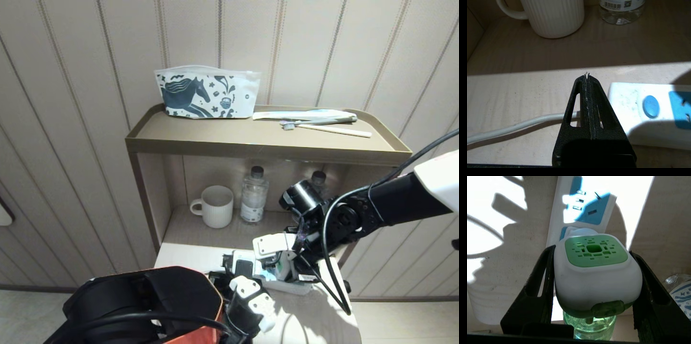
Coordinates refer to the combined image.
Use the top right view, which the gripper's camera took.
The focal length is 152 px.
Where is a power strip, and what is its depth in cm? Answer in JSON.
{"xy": [666, 116], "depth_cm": 12.6}
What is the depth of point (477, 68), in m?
0.230
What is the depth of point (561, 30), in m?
0.230
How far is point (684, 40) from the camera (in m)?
0.200
